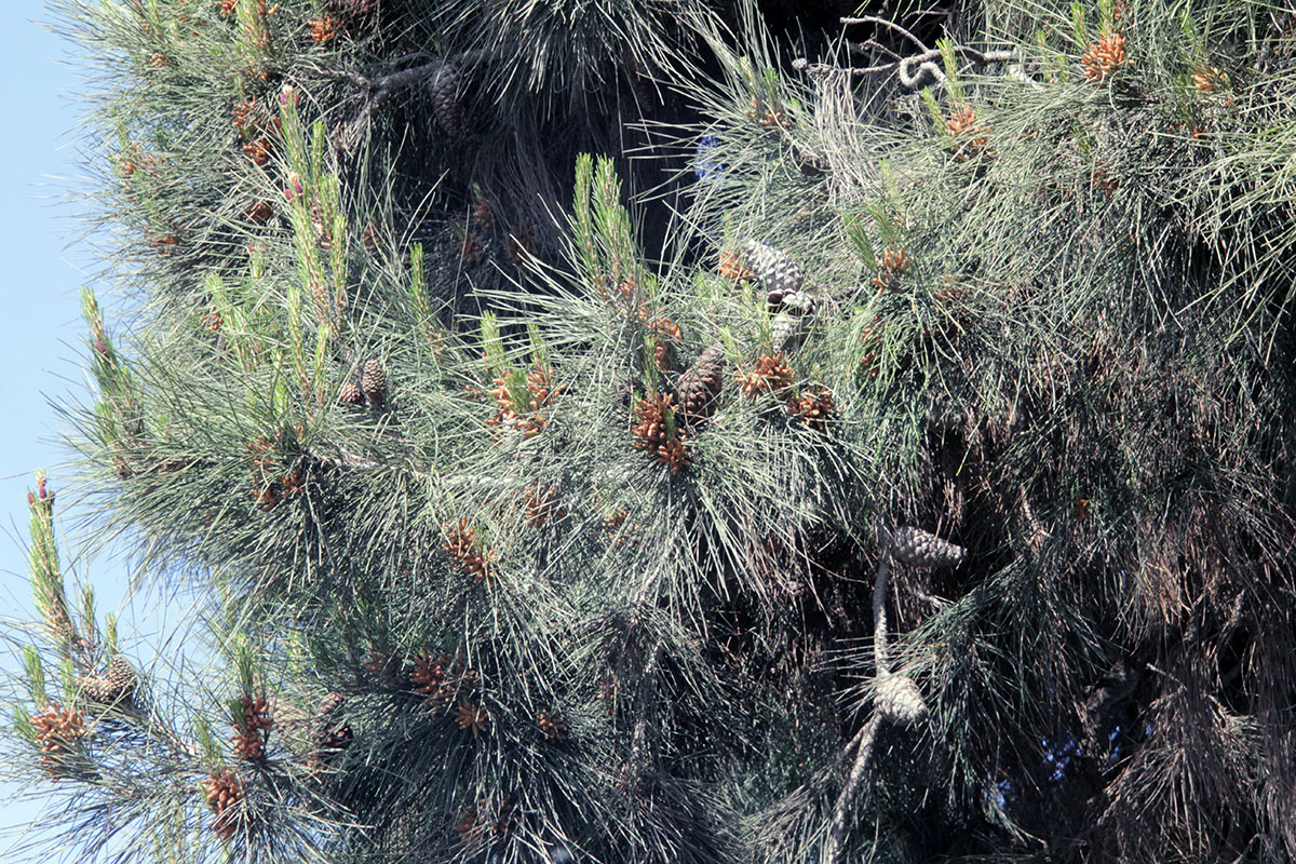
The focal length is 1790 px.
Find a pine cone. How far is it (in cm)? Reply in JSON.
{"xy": [701, 385], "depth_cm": 162.2}
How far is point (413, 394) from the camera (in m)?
1.799
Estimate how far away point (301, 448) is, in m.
1.641
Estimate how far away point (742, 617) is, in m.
2.116
